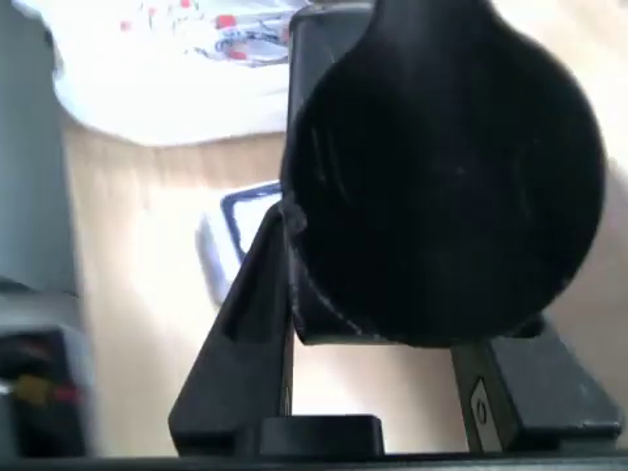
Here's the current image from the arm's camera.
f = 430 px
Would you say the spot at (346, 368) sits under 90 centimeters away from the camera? Yep.
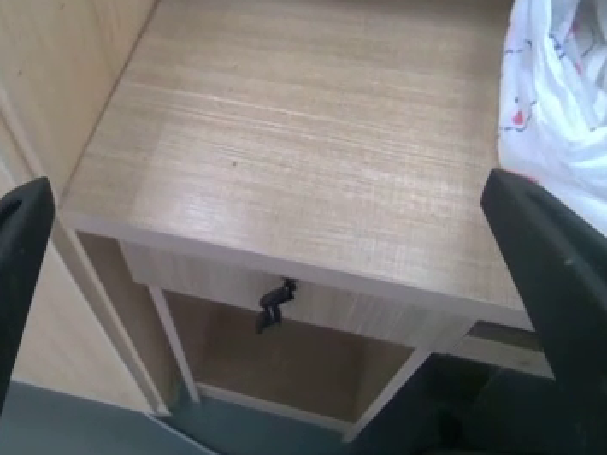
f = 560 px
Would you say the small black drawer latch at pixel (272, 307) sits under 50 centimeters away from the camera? Yep.
